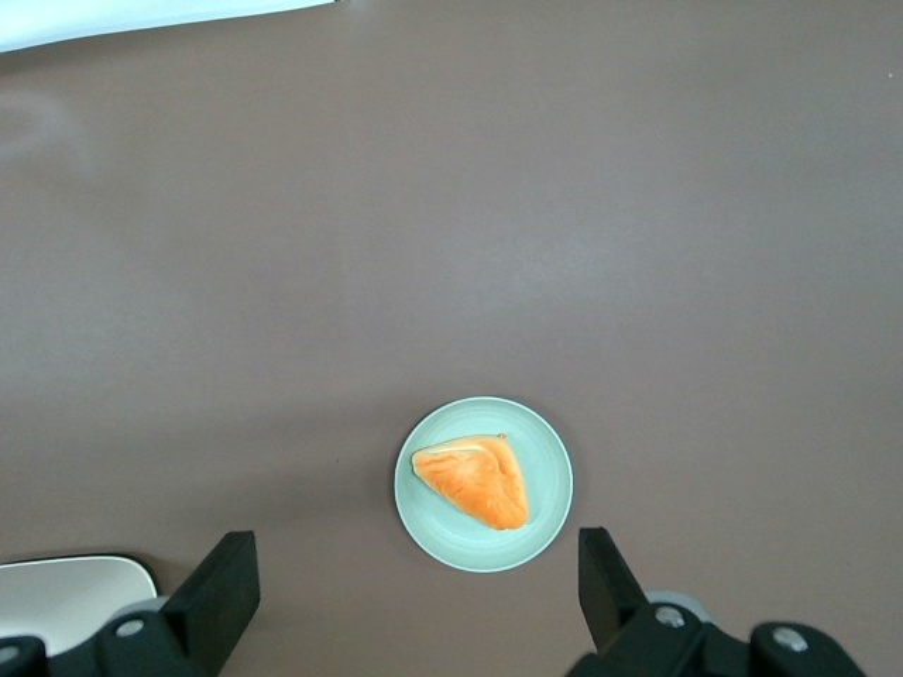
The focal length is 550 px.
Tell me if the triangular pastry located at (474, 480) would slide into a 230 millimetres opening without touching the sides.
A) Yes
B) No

A

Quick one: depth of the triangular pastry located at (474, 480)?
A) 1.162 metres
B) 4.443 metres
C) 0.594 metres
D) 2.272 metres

C

